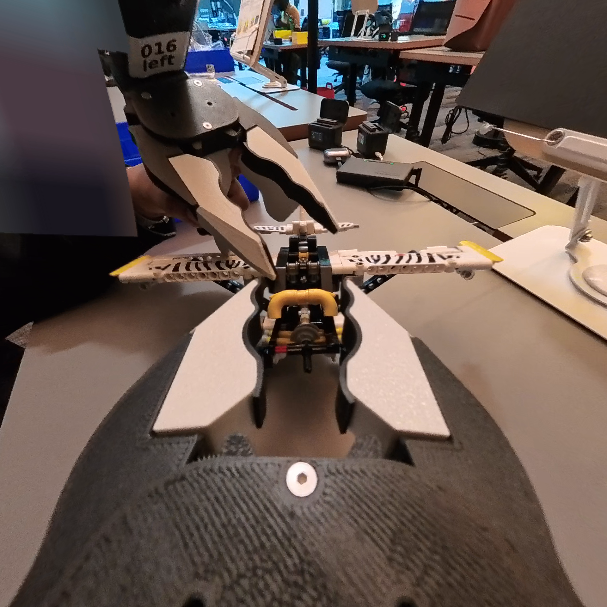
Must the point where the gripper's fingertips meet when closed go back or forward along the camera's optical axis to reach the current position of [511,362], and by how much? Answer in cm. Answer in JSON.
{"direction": "forward", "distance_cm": 8.1}

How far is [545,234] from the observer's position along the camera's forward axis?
0.359 meters

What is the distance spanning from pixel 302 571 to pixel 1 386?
0.375 m

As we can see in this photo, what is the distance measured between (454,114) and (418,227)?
1746 millimetres

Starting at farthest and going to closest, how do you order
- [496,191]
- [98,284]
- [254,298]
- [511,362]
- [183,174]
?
[496,191] → [98,284] → [511,362] → [183,174] → [254,298]

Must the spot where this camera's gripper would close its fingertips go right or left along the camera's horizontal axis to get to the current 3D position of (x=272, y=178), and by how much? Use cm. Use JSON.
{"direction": "left", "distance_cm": 2.5}

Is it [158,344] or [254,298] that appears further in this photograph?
[158,344]

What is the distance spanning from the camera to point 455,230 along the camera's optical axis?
378 millimetres

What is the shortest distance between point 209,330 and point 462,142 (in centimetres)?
339.3

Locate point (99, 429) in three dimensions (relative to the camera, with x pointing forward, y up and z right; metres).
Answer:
(0.062, -0.031, -0.050)

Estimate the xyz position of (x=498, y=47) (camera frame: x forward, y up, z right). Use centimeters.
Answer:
(26.8, 27.0, 20.5)

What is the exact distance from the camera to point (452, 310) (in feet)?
0.910

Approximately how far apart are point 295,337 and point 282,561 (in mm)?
114

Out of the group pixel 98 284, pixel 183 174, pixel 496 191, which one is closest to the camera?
pixel 183 174

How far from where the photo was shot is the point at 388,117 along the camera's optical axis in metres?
0.563

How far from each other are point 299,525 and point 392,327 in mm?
69

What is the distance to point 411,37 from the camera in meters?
2.117

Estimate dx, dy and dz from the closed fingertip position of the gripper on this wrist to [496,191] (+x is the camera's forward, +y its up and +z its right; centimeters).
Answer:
(30.3, 18.5, 34.6)

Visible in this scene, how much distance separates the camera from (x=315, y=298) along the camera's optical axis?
0.471 feet

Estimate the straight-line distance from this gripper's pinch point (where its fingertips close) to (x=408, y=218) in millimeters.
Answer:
325

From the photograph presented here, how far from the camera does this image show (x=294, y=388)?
224 mm

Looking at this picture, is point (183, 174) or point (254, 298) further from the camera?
point (183, 174)

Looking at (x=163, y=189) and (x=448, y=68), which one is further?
(x=448, y=68)

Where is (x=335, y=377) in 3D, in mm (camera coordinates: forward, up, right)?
(230, -67, 29)

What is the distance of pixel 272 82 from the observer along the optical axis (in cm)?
107.4

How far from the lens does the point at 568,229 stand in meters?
0.364

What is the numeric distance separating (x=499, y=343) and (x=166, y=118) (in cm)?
33.4
